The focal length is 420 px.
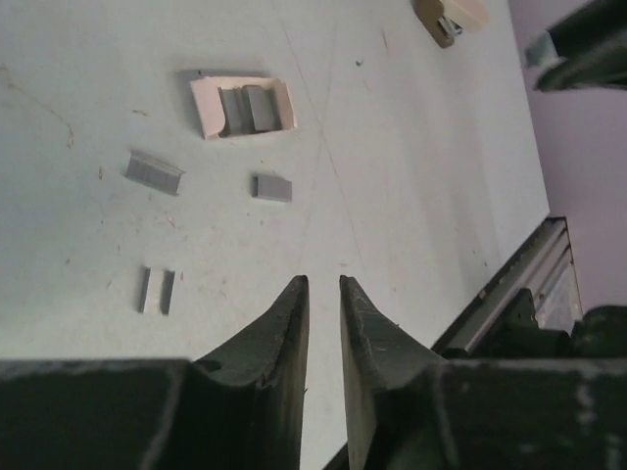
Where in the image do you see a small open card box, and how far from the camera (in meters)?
[244, 107], 0.249 meters

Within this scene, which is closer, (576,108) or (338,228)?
(338,228)

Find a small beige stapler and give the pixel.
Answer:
(451, 15)

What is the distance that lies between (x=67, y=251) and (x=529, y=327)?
499 millimetres

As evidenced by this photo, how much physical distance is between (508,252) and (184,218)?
1.376ft

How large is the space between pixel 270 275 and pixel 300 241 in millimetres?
32

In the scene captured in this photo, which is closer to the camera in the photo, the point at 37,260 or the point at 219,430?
the point at 219,430

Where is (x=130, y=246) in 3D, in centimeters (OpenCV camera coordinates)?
(-8.7, 0.5, 20.3)

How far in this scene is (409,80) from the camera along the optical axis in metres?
0.38

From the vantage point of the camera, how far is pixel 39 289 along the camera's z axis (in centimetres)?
17.7

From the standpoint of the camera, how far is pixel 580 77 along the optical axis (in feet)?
0.58

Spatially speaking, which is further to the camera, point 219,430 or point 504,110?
point 504,110

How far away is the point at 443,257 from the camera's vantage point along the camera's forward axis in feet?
1.31

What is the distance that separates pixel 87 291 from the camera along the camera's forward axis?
0.19 m

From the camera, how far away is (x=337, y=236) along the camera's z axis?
0.987ft

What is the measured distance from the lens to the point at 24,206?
0.17 metres

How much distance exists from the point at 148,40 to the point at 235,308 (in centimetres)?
14.8

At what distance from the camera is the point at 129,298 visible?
201 mm

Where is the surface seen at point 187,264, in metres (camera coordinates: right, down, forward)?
(-0.066, 0.016, 0.222)
